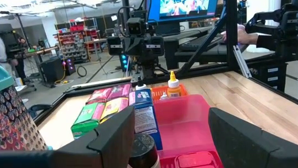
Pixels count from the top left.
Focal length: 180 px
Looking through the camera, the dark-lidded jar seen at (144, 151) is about 0.172 m away.
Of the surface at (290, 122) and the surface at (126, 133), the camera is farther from the surface at (290, 122).
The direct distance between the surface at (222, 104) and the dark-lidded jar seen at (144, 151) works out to 0.261 m.
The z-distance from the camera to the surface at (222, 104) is 0.376 m.
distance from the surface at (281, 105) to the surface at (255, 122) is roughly 0.080 m
